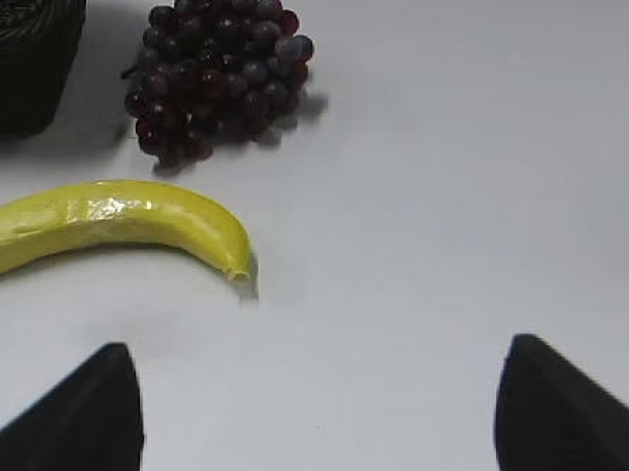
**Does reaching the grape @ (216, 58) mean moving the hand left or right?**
For the grape @ (216, 58), it's left.

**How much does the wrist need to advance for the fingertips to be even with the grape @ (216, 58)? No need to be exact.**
Around 41 cm to go.

